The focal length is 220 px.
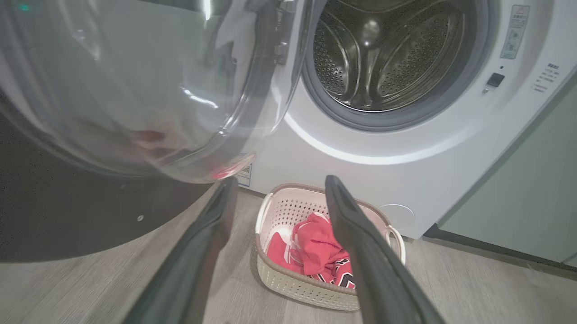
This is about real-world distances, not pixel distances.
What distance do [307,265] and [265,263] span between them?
10.0 centimetres

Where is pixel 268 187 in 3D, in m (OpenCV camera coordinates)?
(-0.062, 0.048, 0.669)

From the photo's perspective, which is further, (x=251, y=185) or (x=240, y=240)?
(x=251, y=185)

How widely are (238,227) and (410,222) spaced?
1.620 ft

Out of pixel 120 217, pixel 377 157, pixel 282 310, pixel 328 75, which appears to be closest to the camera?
pixel 120 217

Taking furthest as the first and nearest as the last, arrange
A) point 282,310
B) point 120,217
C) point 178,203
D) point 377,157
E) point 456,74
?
point 377,157, point 282,310, point 456,74, point 178,203, point 120,217

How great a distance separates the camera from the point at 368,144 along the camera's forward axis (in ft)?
1.74

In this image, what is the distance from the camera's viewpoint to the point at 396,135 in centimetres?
50.3

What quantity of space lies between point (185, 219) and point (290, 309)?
0.36m

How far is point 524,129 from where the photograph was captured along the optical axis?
16.75 inches

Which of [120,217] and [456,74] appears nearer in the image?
[120,217]

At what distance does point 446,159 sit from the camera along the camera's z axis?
487 millimetres

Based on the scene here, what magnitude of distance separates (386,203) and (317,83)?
0.37 m

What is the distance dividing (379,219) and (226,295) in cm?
39.9

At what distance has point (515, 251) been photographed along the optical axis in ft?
2.08

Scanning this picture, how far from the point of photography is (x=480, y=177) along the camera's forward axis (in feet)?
1.64

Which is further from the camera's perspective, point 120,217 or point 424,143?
point 424,143

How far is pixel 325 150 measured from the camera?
55.0 cm

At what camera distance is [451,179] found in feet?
1.69

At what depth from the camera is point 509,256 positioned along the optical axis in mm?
715

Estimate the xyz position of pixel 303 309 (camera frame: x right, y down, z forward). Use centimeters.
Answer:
(3.2, 31.0, 48.8)

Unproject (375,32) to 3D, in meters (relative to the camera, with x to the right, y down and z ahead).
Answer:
(0.288, -0.463, 0.720)

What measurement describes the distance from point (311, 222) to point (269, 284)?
0.536 ft
